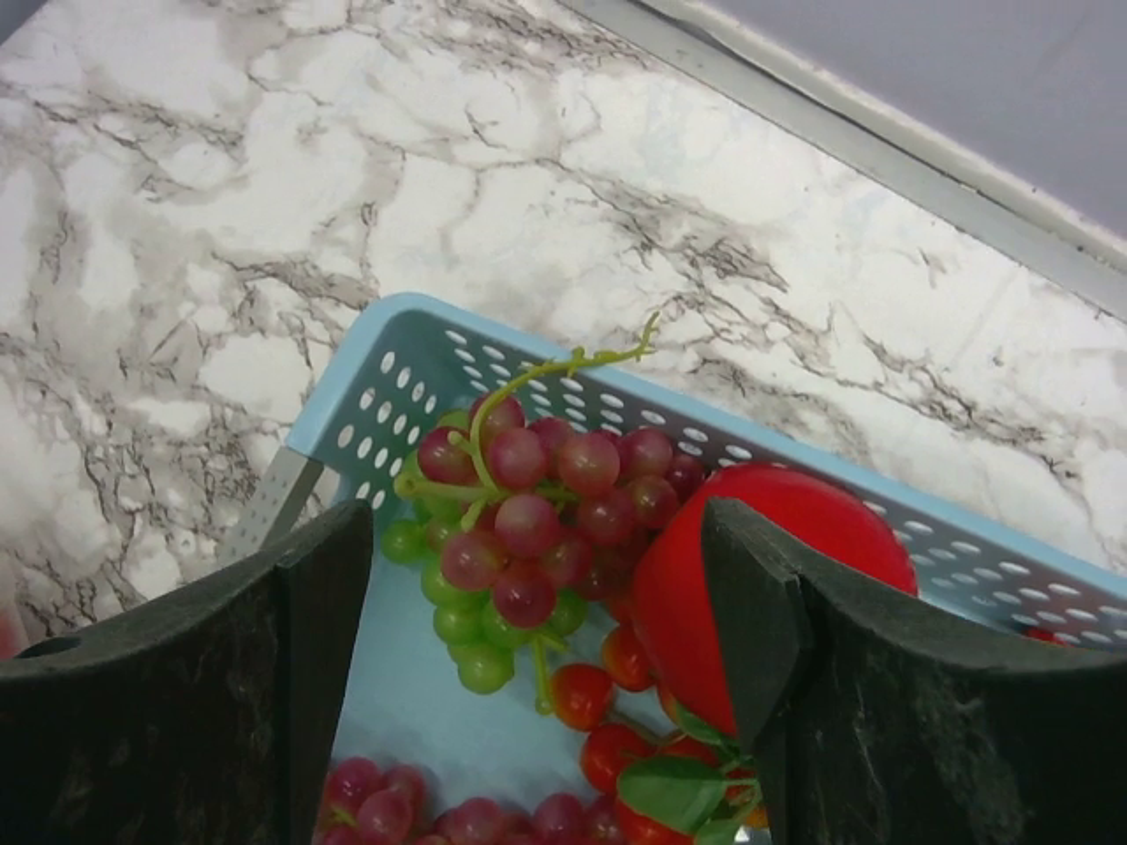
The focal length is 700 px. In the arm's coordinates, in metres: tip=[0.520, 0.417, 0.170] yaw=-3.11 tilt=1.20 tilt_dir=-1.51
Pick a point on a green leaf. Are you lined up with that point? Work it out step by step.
Green leaf: pixel (671, 791)
Spot straight below the gripper: (554, 543)
Offset right in the image ≈ 0.031 m
Offset up in the image ≈ -0.069 m
Image right, in the arm's axes = (cos(yaw), sin(yaw)) = (cos(-3.11), sin(-3.11)) = (-1.000, -0.032)
Image up, in the arm's axes = (-sin(yaw), cos(yaw)) = (0.032, -1.000)
Move = offset right · image right + offset up · image up = 0.031 · (-1.000, -0.032) + (-0.069) · (0.032, -1.000) = (-0.033, 0.068) m
Goal = tip + move = (0.520, 0.417) + (-0.033, 0.068) = (0.487, 0.485) m
Length of the move = √((-0.033)² + 0.068²) = 0.076 m
Lined up (within 0.02 m)? 0.076 ≥ 0.02, so no
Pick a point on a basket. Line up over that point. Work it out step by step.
Basket: pixel (416, 356)
Spot straight below the gripper: (554, 543)
Offset right in the image ≈ -0.052 m
Offset up in the image ≈ 0.074 m
Image right, in the arm's axes = (cos(yaw), sin(yaw)) = (cos(-3.11), sin(-3.11)) = (-1.000, -0.032)
Image up, in the arm's axes = (-sin(yaw), cos(yaw)) = (0.032, -1.000)
Move = offset right · image right + offset up · image up = -0.052 · (-1.000, -0.032) + 0.074 · (0.032, -1.000) = (0.054, -0.072) m
Goal = tip + move = (0.520, 0.417) + (0.054, -0.072) = (0.574, 0.345) m
Length of the move = √(0.054² + (-0.072)²) = 0.090 m
Lined up already (within 0.02 m)? 0.090 ≥ 0.02, so no
